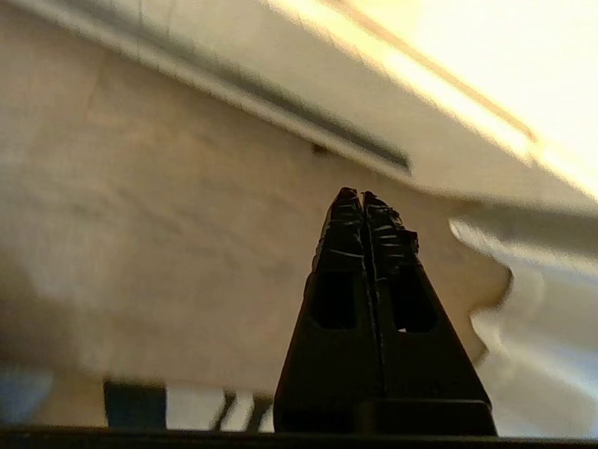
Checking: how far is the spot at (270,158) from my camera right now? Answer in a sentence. From the lens, the spot at (270,158) is about 26.8 inches away.
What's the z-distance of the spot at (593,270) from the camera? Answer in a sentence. As far as I can tell, the spot at (593,270) is 22.1 inches from the camera.
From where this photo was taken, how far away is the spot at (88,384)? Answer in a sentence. The camera's distance to the spot at (88,384) comes out to 24.3 inches.
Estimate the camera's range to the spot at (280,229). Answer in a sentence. As far as I can tell, the spot at (280,229) is 27.5 inches from the camera.
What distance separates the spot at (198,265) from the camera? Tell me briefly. The spot at (198,265) sits 25.8 inches from the camera.
